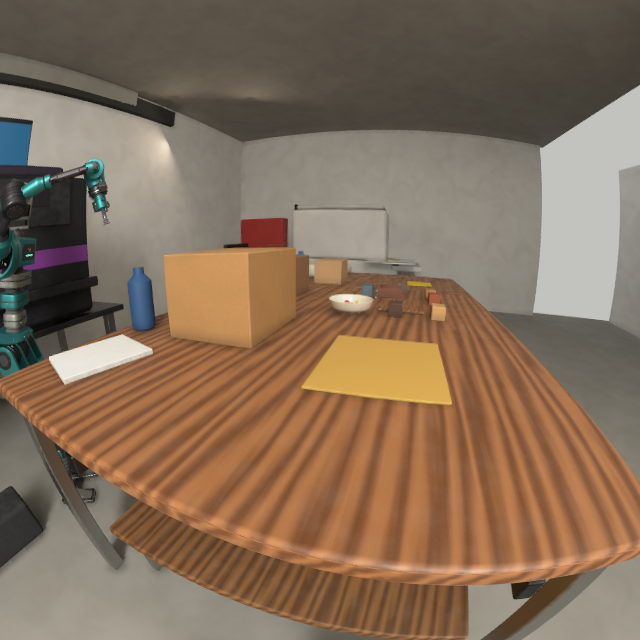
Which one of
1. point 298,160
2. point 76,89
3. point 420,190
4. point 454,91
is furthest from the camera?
point 298,160

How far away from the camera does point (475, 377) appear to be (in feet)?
2.113

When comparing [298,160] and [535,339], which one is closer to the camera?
[535,339]

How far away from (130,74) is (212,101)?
4.588ft

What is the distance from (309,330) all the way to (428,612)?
92.8 centimetres

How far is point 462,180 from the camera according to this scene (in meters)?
4.644

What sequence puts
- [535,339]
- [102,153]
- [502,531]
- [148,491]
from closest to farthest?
[502,531] → [148,491] → [102,153] → [535,339]

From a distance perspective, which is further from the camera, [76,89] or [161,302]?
[161,302]

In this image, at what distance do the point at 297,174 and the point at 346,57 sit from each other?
304.2cm

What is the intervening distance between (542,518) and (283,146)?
633.3cm

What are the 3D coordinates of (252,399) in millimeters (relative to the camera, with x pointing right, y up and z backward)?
(-128, -151, -561)

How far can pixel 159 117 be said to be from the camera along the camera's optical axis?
3206 mm

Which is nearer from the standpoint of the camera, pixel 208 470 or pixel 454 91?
pixel 208 470

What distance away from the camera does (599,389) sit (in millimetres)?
2037

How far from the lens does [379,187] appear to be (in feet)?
16.704

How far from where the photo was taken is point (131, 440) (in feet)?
1.316

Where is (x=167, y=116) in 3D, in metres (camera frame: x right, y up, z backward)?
(-2.185, 2.916, -3.342)

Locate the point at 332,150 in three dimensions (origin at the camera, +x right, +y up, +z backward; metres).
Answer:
(0.233, 3.159, -5.123)

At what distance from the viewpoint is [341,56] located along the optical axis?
244.5 cm

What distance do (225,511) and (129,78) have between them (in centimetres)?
421.9

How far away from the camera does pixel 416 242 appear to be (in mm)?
5171

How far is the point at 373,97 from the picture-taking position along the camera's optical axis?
3466 mm

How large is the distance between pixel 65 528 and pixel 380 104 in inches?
213.78
